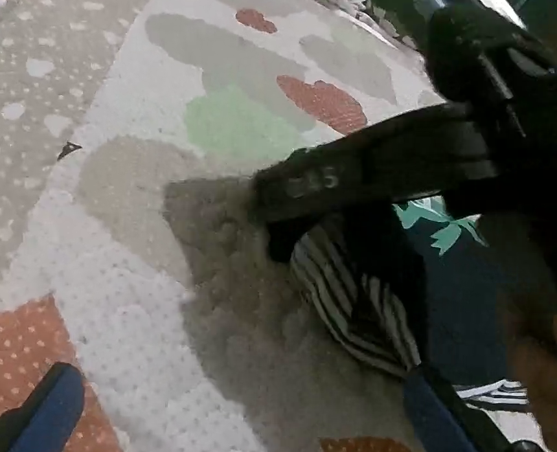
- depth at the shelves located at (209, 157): Not in frame.
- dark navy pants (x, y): (442, 296)
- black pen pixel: Not in view.
